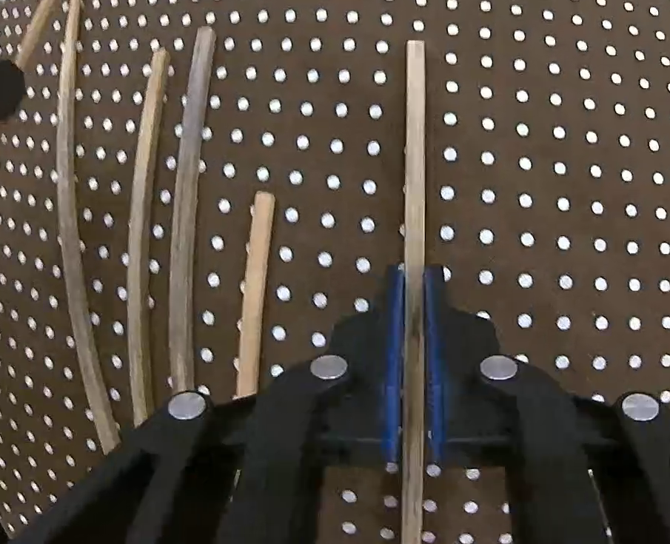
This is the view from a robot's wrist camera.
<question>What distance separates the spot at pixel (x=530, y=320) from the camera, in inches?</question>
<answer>5</answer>
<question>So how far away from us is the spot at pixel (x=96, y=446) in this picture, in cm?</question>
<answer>14</answer>
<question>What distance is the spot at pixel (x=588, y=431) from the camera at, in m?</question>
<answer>0.07</answer>
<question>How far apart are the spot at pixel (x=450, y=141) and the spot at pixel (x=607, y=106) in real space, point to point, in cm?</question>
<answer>6</answer>
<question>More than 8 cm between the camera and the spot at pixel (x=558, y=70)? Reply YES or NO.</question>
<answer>YES</answer>
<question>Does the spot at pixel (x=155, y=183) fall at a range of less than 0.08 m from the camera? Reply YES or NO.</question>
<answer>NO</answer>
